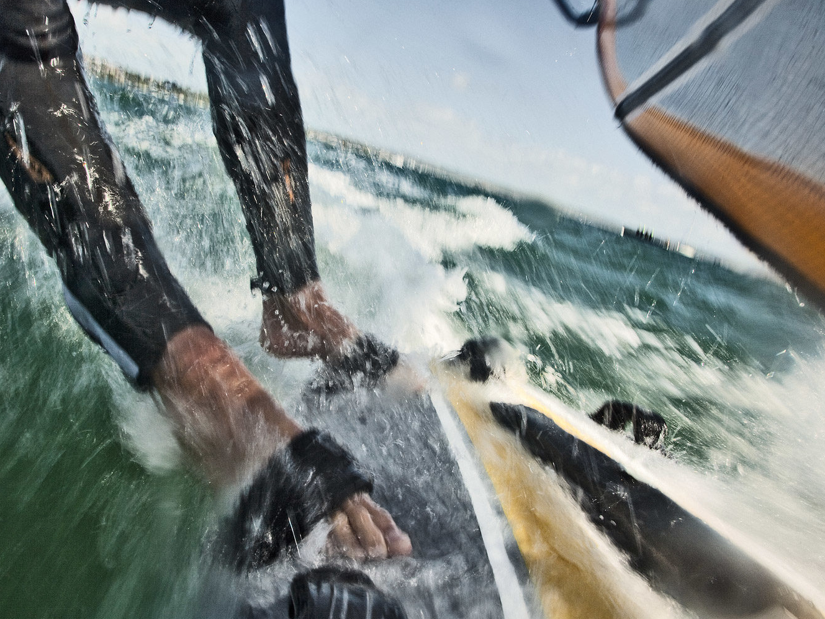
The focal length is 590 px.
How far is the black foot strap @ 292,498 from me, looking through this camera (millimeters)? No need to be exact.
Approx. 582 millimeters.
Estimate the distance between the camera and the spot at 284,529. (in millimeters) No need to be exact.
Approx. 568 millimeters.
What's the z-distance of the spot at 537,576 from the camera (millimeters)? No need to be exact.
Approx. 587 millimeters.
Depth to the spot at 301,483, please. (in millimeters) No need to be exact.
Approx. 589 millimeters.
In three-dimensional space, how far apart are the black foot strap @ 292,498 and the spot at 577,565 (millimeters)? No need to be exact.
Approx. 296 millimeters.
Please tell me the depth of the spot at 577,565 as seen from the camera. (in millimeters) No need to be exact.
Approx. 598 millimeters.
